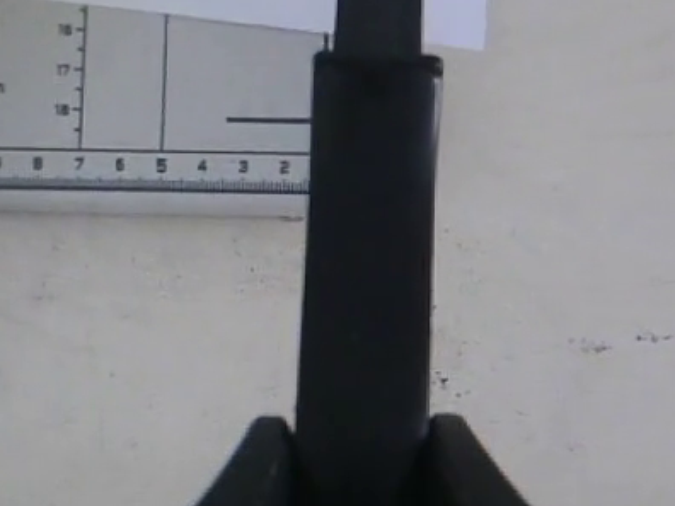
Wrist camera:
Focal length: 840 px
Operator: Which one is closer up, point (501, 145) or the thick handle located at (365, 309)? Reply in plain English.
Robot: The thick handle located at (365, 309), I think.
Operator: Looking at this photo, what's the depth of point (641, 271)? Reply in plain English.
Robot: I'd estimate 23.4 centimetres.
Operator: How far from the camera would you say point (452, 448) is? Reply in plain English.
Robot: Roughly 9.9 centimetres from the viewpoint.
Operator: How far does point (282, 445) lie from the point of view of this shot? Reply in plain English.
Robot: 10.3 centimetres, roughly.
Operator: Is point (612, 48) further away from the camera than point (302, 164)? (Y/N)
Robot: Y
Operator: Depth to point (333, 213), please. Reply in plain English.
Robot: Looks like 10.2 centimetres.
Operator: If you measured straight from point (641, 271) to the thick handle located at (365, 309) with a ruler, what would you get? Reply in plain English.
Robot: That's roughly 15.7 centimetres.
